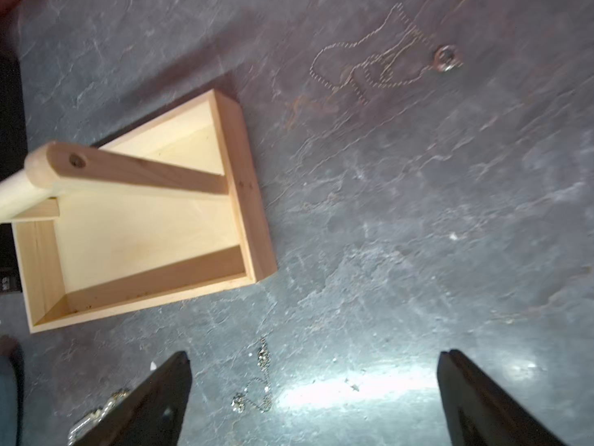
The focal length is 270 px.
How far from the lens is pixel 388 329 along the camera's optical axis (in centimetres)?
21.8

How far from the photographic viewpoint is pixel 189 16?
277mm

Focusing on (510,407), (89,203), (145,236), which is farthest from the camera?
(89,203)

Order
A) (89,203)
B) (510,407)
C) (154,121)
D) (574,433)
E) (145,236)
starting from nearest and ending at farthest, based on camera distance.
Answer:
(510,407) < (574,433) < (154,121) < (145,236) < (89,203)

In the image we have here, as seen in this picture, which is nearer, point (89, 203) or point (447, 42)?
point (447, 42)

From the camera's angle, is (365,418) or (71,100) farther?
(71,100)

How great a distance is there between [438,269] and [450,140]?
3.54 inches

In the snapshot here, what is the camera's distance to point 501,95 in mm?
179

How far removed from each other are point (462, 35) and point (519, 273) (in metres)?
0.16

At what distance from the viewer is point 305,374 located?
0.813 feet

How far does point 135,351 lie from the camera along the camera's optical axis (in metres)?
0.33

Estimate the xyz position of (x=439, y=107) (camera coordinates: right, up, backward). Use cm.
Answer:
(10.7, 8.0, -19.5)

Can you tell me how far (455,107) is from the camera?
190mm

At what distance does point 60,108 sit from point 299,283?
36.8 centimetres

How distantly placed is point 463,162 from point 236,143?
18.0cm

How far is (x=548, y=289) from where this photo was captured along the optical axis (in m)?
0.17

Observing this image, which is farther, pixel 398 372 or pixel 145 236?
pixel 145 236

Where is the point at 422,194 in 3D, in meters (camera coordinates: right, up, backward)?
(0.096, 0.021, -0.202)

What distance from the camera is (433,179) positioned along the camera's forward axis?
19.9 cm

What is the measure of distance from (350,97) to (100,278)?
0.34m

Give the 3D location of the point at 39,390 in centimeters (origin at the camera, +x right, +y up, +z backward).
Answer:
(-34.2, -20.7, -39.8)

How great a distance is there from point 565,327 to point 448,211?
0.10 metres

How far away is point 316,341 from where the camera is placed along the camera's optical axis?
0.24 m
